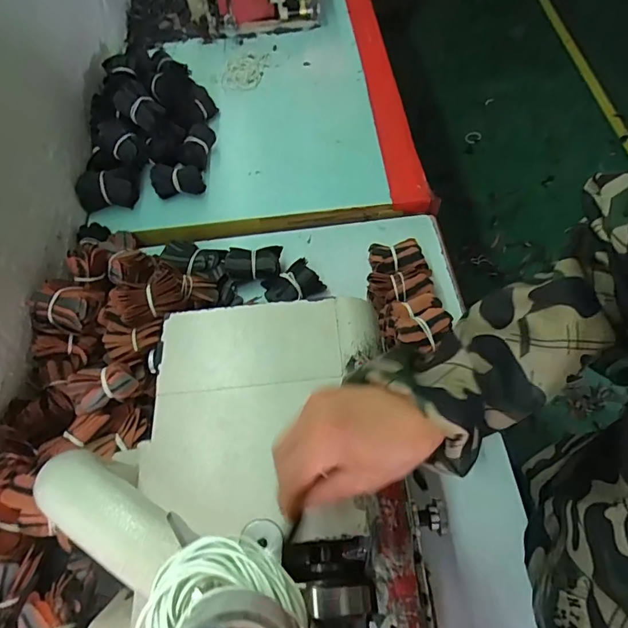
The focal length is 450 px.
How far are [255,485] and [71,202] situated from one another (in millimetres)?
529

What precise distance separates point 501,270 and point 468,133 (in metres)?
0.675

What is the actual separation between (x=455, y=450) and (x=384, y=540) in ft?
0.390

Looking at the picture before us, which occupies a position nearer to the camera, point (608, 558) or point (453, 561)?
point (608, 558)

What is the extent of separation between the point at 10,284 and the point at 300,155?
45.9 centimetres

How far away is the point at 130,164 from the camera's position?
28.14 inches

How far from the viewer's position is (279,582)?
0.618 ft

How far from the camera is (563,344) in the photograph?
294 mm

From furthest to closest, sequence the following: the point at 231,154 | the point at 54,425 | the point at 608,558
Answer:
the point at 231,154 → the point at 54,425 → the point at 608,558

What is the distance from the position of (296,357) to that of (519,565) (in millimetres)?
299

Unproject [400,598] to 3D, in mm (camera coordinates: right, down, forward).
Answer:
(63, 208, 332)

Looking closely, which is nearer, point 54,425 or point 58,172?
point 54,425

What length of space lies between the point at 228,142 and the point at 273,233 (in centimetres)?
21.3

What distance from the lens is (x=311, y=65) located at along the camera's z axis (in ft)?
2.884

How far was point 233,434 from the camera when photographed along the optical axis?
399 millimetres

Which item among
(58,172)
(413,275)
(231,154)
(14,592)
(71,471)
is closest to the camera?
(71,471)

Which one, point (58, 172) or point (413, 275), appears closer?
point (413, 275)

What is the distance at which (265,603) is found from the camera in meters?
0.170

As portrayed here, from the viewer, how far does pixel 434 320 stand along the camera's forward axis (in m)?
0.529

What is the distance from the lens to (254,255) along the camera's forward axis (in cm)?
63.4

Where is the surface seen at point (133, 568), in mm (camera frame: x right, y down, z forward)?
(-97, 137, 244)

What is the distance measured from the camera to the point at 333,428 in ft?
0.905

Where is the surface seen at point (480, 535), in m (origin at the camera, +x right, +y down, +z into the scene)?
(0.167, 0.222, 0.456)
